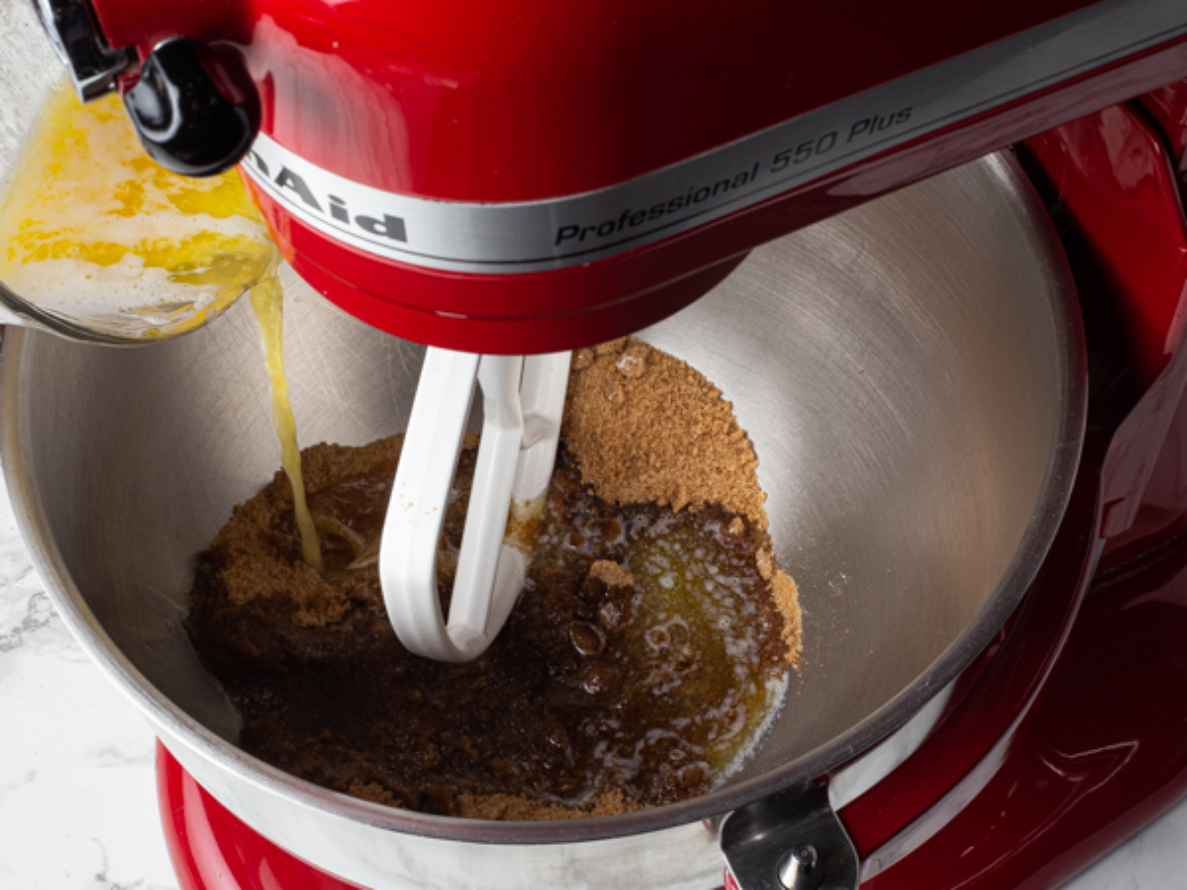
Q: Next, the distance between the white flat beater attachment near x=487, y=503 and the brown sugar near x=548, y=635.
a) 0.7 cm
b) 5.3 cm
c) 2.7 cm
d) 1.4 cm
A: b)
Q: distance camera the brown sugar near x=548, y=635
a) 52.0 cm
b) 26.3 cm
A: a)
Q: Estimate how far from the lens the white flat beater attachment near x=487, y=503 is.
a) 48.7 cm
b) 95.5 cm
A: a)
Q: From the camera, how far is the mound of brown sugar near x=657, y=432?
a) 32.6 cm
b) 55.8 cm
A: b)
